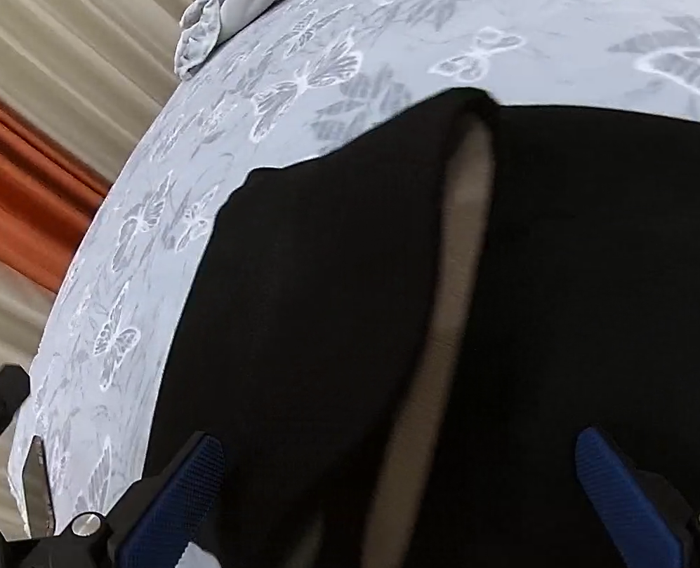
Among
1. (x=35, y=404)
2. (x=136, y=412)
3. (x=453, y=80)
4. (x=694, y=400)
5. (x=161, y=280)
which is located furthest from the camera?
(x=35, y=404)

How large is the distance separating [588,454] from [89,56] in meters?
1.819

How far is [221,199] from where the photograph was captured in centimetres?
37.3

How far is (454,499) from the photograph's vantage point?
127mm

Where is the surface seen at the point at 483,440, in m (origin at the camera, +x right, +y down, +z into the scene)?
(0.043, 0.051, 0.131)

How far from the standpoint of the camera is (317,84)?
0.392 m

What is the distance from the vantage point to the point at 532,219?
0.508ft

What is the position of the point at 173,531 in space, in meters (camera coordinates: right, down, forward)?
(-0.042, 0.056, 0.082)

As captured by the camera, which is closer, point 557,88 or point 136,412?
point 557,88

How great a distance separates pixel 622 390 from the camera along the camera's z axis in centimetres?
11.1

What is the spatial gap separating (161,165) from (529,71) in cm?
52.8

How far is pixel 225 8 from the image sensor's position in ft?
2.554

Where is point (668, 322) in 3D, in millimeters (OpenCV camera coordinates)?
(100, 11, 110)

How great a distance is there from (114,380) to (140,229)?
0.215 metres

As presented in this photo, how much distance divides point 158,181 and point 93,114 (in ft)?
3.734

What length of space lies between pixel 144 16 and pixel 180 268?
1690mm

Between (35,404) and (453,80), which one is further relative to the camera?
(35,404)

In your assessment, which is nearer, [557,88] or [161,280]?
[557,88]

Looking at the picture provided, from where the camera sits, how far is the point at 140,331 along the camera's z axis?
35.2 cm

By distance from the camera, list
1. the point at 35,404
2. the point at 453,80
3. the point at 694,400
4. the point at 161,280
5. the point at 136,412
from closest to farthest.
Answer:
1. the point at 694,400
2. the point at 453,80
3. the point at 136,412
4. the point at 161,280
5. the point at 35,404

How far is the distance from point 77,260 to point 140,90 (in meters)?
1.106

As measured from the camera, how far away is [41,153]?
1107 mm

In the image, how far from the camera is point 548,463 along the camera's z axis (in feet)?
0.377
